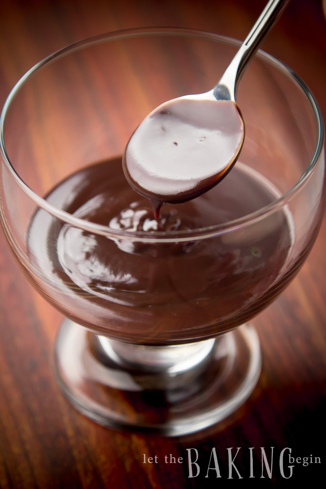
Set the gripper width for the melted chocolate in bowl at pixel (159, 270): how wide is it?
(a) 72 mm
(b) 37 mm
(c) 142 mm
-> (a)
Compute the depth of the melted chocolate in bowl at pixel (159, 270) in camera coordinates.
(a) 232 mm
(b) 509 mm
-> (a)
